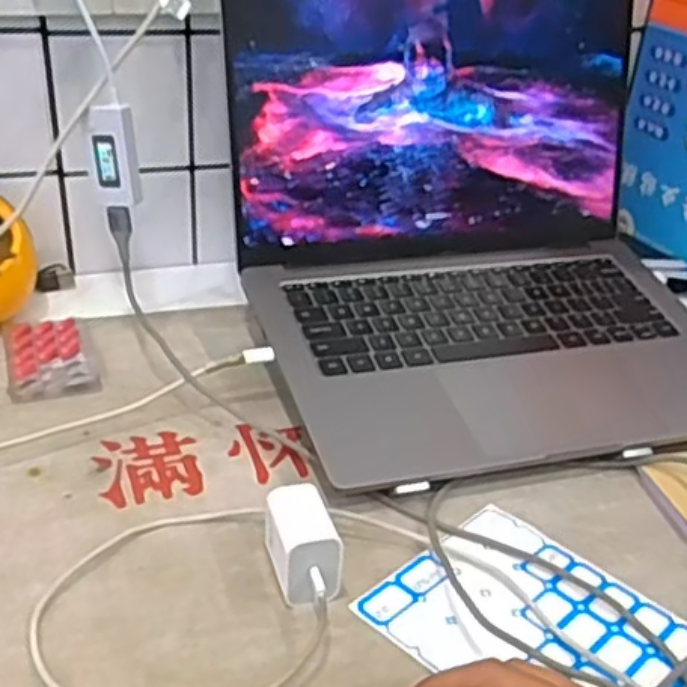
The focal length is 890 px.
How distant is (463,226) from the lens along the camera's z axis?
2.297 feet

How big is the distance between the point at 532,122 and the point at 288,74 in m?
0.195

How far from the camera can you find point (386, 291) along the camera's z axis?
64.3 cm

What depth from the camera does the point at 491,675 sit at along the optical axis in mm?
338

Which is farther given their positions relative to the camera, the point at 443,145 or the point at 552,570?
the point at 443,145

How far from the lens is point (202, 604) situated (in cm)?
42.5

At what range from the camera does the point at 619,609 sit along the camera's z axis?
437 mm

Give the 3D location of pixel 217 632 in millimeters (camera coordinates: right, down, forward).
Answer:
(-60, 137, 410)

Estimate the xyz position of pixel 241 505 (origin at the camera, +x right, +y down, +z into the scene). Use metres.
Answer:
(-0.057, 0.091, 0.493)

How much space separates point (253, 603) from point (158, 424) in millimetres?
165

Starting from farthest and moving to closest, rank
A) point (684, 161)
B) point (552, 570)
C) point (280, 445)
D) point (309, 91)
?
point (684, 161) > point (309, 91) > point (280, 445) > point (552, 570)

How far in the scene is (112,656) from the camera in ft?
1.287

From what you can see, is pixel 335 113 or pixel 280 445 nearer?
pixel 280 445

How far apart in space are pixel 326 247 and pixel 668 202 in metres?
0.335

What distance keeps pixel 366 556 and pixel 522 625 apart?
0.283 ft

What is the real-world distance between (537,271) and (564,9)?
0.640ft

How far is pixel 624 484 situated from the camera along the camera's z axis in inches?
20.97

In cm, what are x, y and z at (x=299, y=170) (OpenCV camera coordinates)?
(-3.2, -12.0, 64.9)

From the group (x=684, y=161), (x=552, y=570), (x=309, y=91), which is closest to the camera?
(x=552, y=570)

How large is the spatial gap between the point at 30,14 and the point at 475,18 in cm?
31.0

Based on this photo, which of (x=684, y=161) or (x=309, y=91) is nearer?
(x=309, y=91)

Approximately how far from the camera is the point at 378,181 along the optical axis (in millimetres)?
670

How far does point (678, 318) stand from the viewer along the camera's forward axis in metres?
0.665
